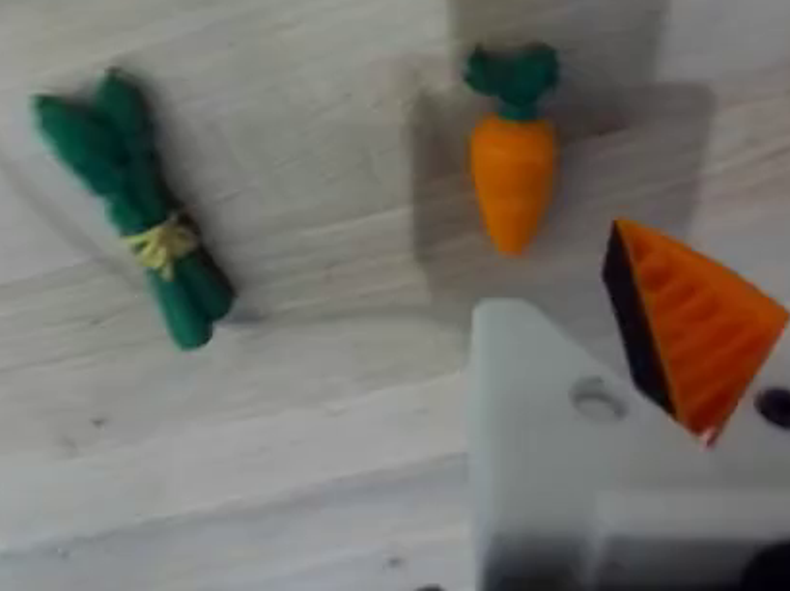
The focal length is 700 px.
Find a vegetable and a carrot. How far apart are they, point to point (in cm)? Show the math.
Vegetable: pixel (99, 136), depth: about 23.4 cm
Carrot: pixel (510, 78), depth: about 22.8 cm
Offset in the image plane: about 13.7 cm
Depth offset = 23.4 - 22.8 = 0.6 cm
Total distance = sqrt(offset in the image plane^2 + depth offset^2) = sqrt(13.7^2 + 0.6^2) = 13.7 cm
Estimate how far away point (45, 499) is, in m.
0.315
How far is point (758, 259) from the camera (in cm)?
28.0
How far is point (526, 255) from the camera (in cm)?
27.7
